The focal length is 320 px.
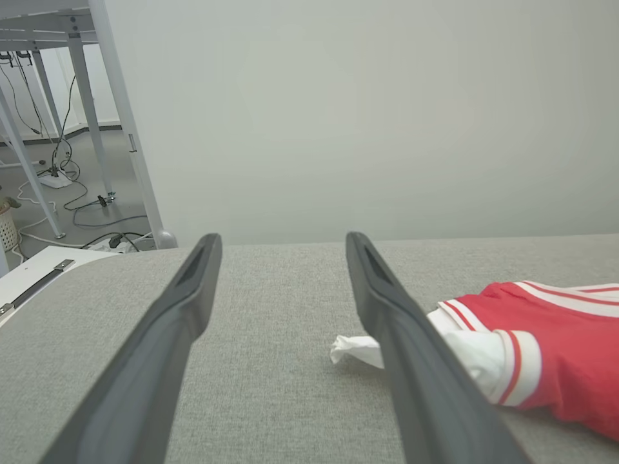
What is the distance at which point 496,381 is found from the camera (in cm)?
19.5

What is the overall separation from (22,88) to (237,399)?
2.983 meters

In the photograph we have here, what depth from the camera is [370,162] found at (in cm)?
57.3

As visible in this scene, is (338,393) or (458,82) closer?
(338,393)

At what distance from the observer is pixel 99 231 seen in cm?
113.0

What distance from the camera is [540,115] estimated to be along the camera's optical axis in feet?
1.761

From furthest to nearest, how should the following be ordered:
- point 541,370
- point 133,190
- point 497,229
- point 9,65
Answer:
point 9,65
point 133,190
point 497,229
point 541,370

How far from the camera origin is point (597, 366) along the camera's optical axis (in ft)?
0.617

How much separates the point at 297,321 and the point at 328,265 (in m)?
0.094

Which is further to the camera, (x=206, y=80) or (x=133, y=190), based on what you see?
(x=133, y=190)

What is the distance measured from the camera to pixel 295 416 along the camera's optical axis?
0.205 metres

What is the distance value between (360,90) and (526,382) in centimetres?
44.9

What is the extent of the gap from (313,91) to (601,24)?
0.425 m

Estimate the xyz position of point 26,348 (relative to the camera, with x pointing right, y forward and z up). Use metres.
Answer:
(-0.255, 0.251, -0.107)

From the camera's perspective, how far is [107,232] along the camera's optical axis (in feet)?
3.682

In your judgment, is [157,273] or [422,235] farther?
[422,235]

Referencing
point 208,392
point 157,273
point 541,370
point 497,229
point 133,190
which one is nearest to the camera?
point 541,370

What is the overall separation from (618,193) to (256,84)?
676 millimetres

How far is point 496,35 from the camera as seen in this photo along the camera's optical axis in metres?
0.475

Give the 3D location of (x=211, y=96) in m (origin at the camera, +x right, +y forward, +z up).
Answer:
(-0.164, 0.508, 0.230)

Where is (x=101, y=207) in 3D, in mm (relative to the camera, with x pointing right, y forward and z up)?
(-939, 1312, 112)

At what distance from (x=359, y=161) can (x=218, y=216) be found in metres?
0.295

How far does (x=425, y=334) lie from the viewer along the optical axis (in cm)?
7.3
